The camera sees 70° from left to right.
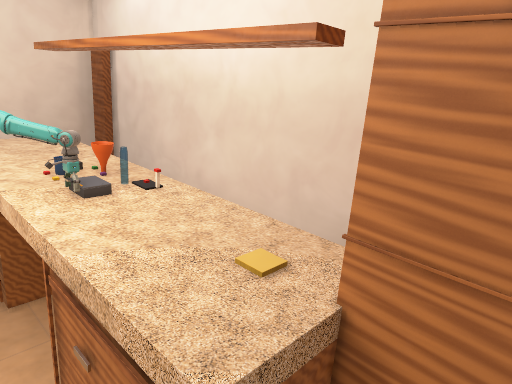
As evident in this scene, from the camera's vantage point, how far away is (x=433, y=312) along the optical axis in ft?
2.634

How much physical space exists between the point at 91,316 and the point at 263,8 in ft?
6.077

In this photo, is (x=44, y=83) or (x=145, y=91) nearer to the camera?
(x=145, y=91)

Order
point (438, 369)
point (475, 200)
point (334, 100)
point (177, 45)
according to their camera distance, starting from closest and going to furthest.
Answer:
point (475, 200) < point (438, 369) < point (177, 45) < point (334, 100)

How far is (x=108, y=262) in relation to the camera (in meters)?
1.108

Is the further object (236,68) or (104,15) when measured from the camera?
(104,15)

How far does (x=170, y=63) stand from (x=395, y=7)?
239.0 cm

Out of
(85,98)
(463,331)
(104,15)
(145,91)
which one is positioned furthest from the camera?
(85,98)

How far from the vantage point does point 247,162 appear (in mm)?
2427

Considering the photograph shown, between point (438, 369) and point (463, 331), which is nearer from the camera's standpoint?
point (463, 331)

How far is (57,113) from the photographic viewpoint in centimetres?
364.1

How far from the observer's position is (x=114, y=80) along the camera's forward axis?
3.538m

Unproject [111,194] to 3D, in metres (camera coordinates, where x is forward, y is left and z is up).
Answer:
(1.734, 0.688, -0.012)

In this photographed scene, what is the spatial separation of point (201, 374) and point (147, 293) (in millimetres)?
323

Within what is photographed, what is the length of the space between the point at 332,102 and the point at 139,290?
1388 millimetres

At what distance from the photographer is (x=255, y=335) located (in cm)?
83.5

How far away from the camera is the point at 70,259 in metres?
1.109

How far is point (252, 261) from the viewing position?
1144 millimetres

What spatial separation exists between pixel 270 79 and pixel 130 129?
5.965ft

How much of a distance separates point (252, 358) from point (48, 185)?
1.499m

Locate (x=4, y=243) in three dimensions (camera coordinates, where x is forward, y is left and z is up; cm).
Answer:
(210.6, 145.5, -29.8)

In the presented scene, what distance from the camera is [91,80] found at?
3.795m

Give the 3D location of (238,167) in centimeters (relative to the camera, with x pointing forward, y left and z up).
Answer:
(249.6, 12.0, 16.8)
